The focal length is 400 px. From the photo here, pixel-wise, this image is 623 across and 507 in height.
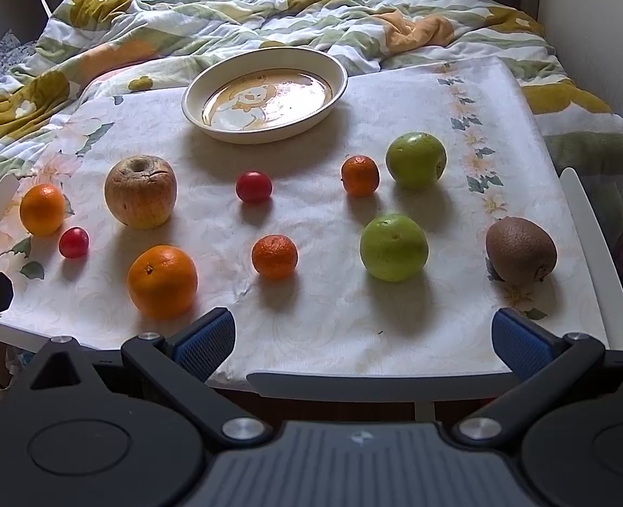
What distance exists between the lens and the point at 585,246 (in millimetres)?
280

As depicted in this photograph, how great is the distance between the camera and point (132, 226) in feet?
1.12

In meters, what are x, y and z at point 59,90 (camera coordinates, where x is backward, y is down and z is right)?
(-0.914, -0.431, -0.732)

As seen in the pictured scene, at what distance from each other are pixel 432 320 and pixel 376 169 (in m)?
0.14

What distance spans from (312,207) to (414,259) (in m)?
0.12

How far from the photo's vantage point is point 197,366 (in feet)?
0.35

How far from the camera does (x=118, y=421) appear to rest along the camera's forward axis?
59 millimetres

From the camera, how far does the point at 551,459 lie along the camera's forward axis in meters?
0.04

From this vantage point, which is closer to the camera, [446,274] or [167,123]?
[446,274]

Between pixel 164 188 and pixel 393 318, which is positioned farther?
pixel 164 188

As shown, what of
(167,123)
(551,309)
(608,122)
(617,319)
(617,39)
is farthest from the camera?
(617,39)

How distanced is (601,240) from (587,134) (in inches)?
15.30

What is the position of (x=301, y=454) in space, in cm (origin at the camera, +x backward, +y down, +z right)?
(-5.5, 3.0, -0.2)

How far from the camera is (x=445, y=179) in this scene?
1.187 ft

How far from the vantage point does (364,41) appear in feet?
2.69

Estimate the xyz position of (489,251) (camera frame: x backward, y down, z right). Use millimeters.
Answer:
(-294, 0, 138)

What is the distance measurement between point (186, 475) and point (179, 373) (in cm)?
3.2

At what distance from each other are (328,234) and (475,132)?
0.21 metres

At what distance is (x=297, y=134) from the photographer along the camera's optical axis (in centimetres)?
40.7

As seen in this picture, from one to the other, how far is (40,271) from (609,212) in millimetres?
868

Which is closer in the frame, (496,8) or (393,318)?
(393,318)

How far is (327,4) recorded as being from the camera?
1.05 metres

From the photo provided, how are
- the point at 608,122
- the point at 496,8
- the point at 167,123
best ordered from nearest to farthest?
the point at 167,123 → the point at 608,122 → the point at 496,8
